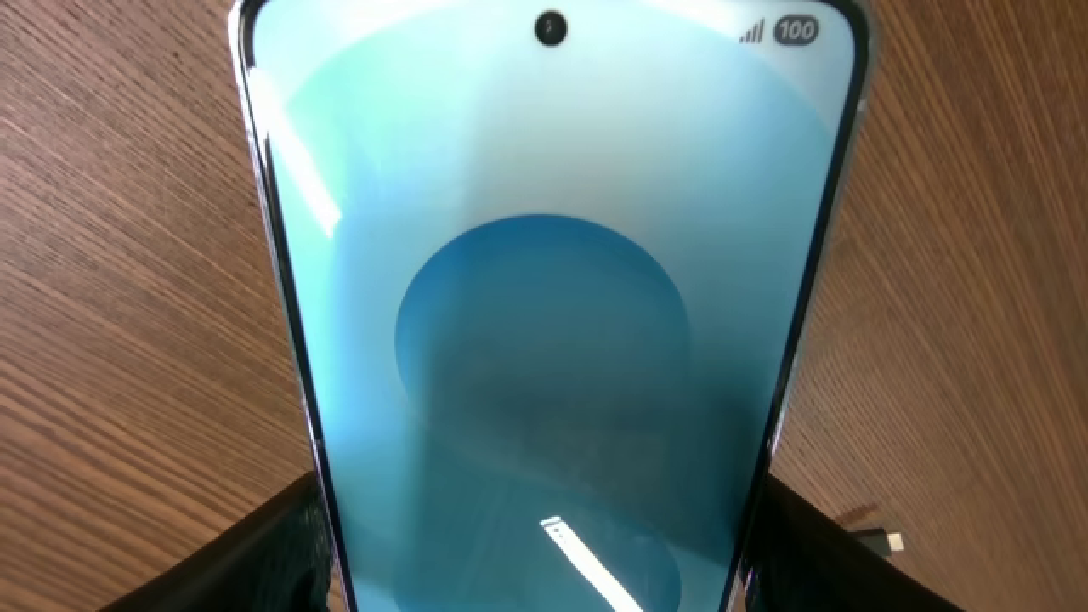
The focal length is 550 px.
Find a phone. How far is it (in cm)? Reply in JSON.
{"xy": [549, 167], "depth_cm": 6.6}
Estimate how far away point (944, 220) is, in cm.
19.3
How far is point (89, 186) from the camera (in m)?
0.144
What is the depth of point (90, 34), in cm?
12.9
